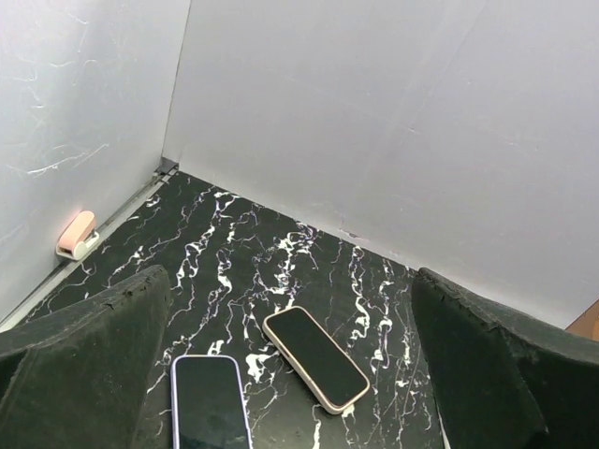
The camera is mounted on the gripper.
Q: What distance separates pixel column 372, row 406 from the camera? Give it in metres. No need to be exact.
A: The depth is 0.50 m.
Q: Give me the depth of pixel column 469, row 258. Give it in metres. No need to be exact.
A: I'd estimate 0.79 m.
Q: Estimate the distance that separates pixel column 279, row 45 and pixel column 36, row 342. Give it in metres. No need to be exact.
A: They're about 0.66 m apart.
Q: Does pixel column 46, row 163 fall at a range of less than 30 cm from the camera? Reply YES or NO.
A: NO
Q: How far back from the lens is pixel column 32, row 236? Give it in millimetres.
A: Roughly 453 mm from the viewpoint.
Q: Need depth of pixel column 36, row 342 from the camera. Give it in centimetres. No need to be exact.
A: Somewhere near 8 cm.
